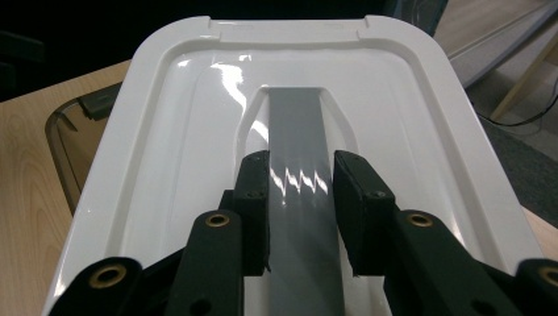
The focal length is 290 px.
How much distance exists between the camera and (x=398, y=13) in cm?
144.0

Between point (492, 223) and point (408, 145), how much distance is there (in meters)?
0.048

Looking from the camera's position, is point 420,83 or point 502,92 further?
point 502,92

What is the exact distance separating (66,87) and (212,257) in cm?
58.2

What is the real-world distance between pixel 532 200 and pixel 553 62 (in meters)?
0.565

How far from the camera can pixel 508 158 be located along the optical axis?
122.1 cm

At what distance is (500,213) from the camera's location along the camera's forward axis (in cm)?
10.0

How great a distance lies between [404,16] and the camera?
1.500 meters

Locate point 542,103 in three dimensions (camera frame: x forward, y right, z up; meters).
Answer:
(1.454, 1.355, 0.279)

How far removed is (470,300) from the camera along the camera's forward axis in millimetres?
46

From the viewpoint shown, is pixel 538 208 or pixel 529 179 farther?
pixel 529 179

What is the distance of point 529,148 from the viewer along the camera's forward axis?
125.6 centimetres

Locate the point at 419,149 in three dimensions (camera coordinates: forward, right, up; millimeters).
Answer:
(132, 65, 4)

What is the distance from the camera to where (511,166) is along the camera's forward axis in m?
1.193

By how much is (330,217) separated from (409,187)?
4.2 cm

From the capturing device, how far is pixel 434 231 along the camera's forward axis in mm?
64

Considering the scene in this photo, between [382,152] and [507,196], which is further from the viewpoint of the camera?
[382,152]
